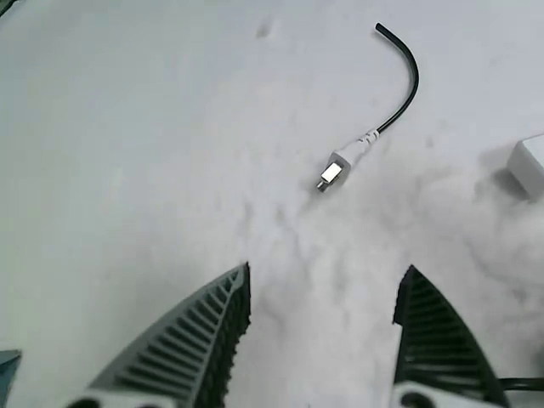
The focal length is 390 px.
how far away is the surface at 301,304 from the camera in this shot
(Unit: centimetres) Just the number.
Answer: 17.8
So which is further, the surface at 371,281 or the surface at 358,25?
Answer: surface at 358,25
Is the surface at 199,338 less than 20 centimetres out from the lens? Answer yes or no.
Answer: Yes
